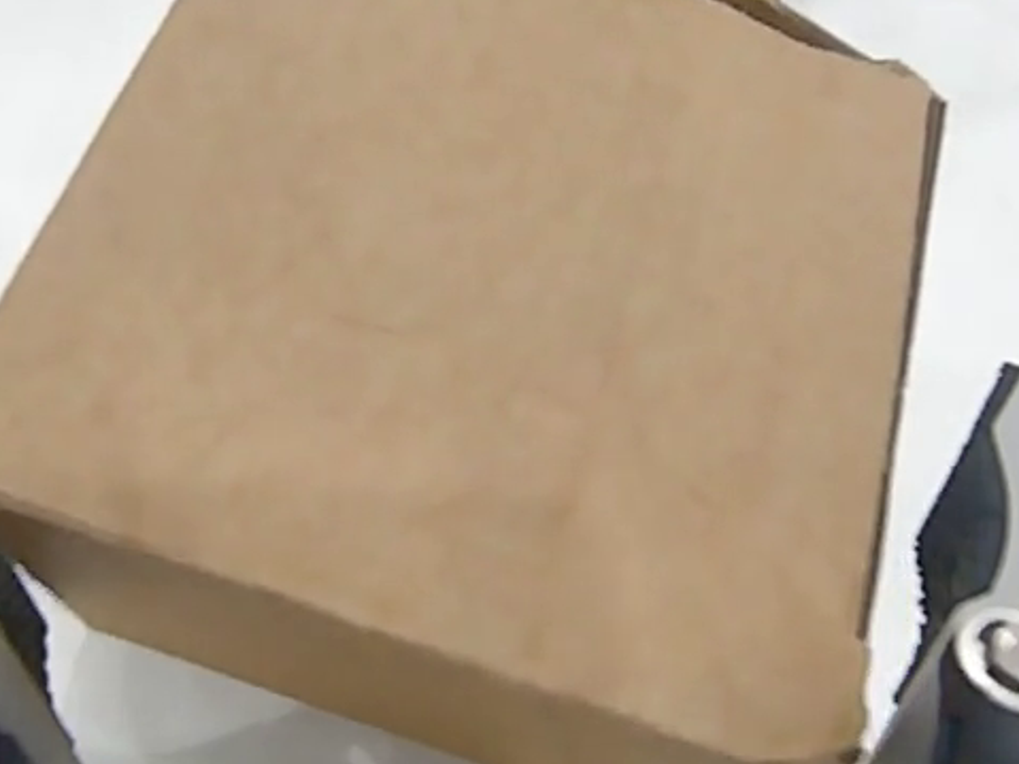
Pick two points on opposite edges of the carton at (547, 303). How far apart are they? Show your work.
True size: about 8.0 cm
Edge pixels: (91, 142), (896, 426)
Size in pixels = sqrt((896 - 91)^2 + (426 - 142)^2) = 854 px
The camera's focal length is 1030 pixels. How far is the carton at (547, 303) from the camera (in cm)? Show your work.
Depth = focal length * true size / size in pixels = 1030 * 8.0 / 854 = 9.6 cm
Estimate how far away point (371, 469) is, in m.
0.086
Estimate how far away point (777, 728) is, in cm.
8.2
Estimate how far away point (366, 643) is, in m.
0.086
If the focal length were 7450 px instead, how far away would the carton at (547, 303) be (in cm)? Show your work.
Depth = focal length * true size / size in pixels = 7450 * 8.0 / 854 = 69.8 cm
